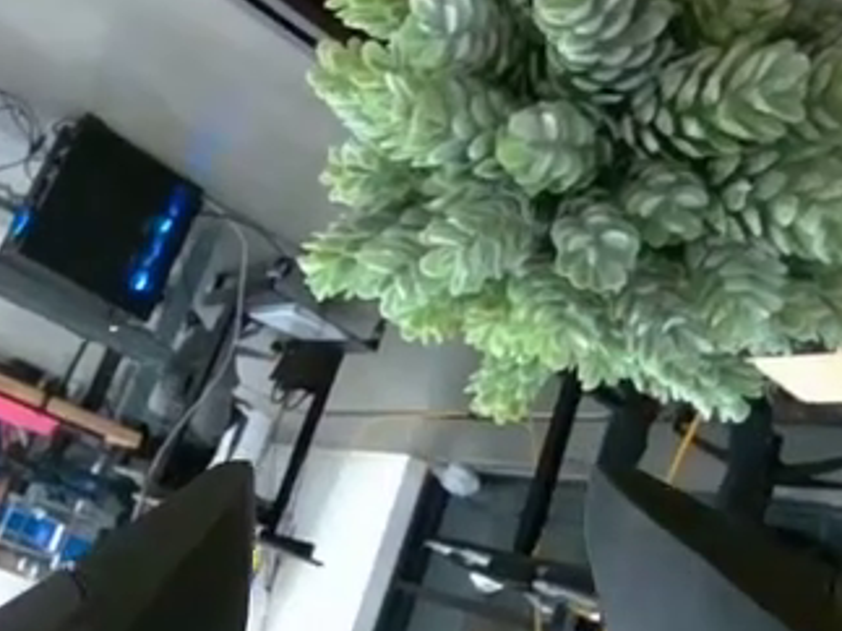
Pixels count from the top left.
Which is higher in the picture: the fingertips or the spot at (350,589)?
the fingertips
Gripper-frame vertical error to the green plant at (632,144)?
38 mm up
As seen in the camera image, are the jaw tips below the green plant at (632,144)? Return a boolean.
true
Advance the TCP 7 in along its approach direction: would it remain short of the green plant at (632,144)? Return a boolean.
false
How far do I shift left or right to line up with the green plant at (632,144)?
44 mm right
